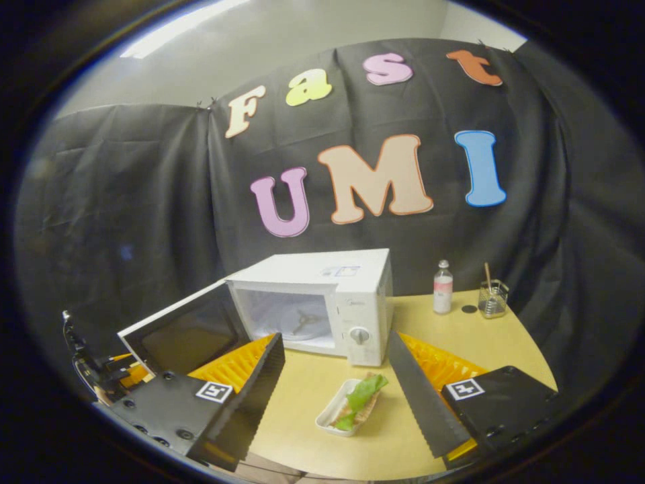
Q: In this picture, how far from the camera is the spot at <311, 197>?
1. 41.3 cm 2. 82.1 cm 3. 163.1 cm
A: 2.
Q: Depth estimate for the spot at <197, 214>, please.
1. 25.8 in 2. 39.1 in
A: 2.
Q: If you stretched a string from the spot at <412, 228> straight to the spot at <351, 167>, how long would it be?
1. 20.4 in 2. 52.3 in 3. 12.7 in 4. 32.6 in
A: 3.
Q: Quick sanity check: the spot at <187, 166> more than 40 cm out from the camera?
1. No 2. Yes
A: 2.
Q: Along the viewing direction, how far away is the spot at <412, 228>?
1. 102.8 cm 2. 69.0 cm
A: 2.
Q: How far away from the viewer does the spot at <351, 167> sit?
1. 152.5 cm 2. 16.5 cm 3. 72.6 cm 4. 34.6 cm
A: 3.
